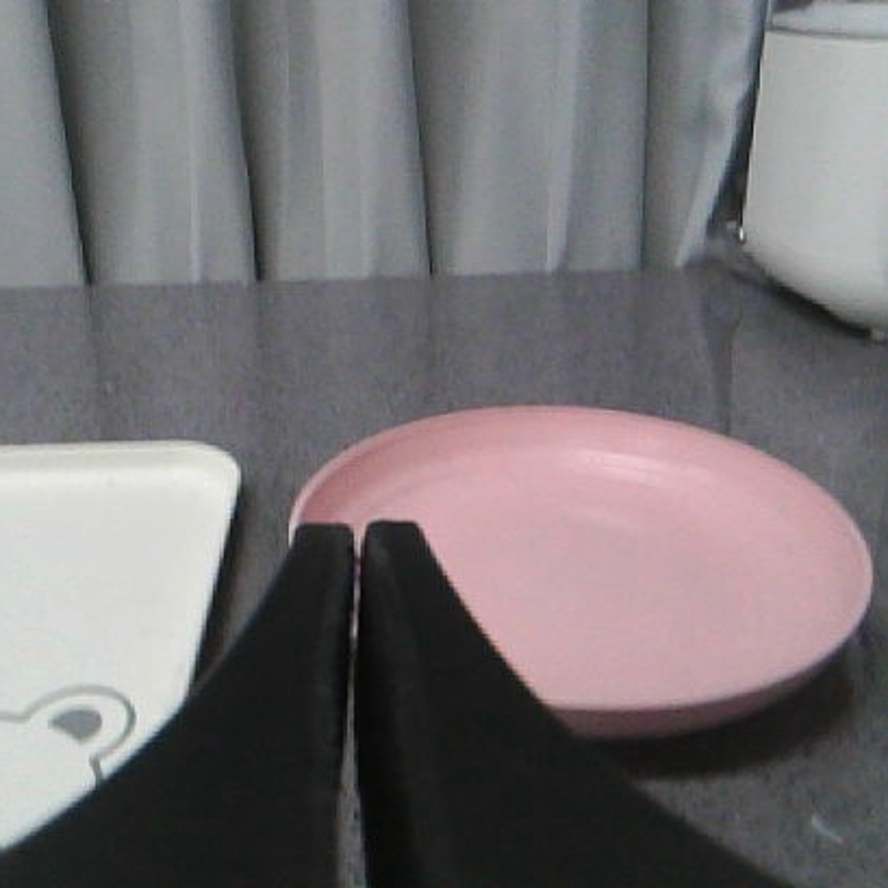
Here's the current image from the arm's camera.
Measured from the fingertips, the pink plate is 11.8 in away.
